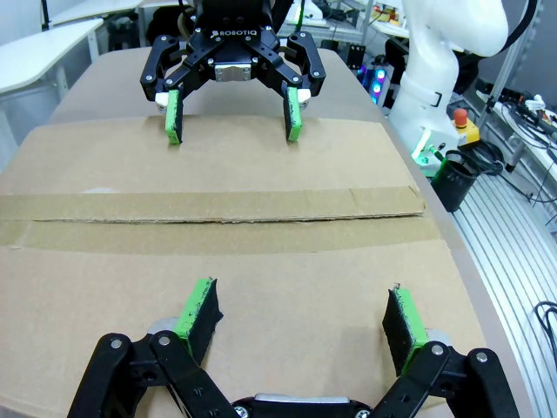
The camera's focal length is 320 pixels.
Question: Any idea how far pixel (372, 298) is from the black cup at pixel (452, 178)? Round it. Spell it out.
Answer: forty-nine centimetres

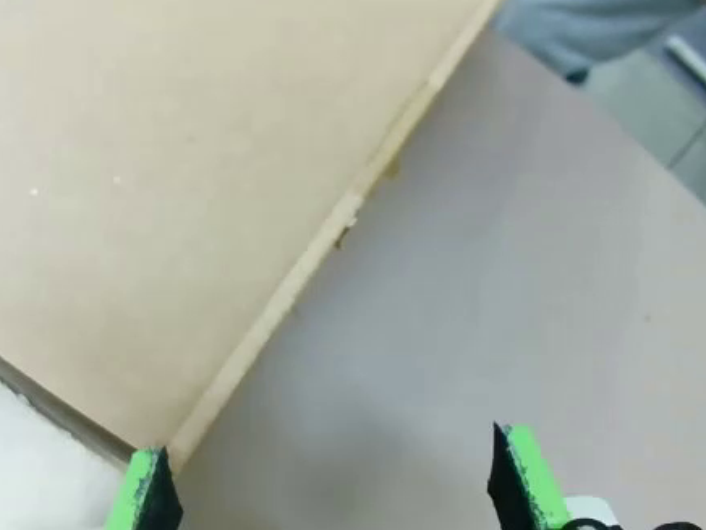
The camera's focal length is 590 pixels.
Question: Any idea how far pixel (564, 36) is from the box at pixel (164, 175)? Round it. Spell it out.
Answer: one hundred one centimetres

